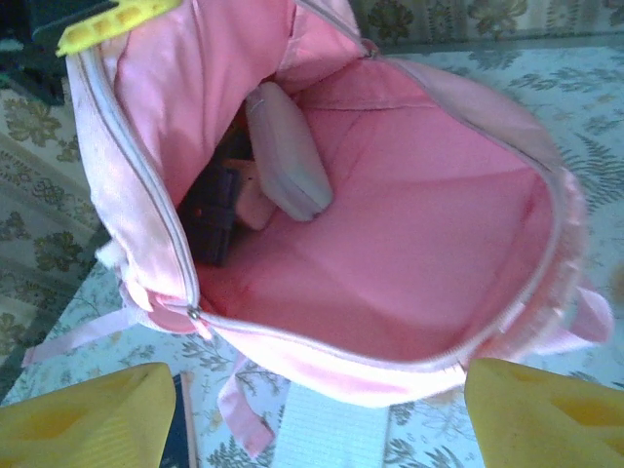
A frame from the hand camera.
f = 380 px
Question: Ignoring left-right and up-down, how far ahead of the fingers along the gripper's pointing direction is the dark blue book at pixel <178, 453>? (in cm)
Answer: 16.7

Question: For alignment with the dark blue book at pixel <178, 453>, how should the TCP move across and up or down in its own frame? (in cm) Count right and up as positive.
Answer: (-12.9, -26.8)

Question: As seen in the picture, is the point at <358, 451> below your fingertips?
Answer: yes

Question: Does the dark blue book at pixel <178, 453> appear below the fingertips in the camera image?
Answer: yes

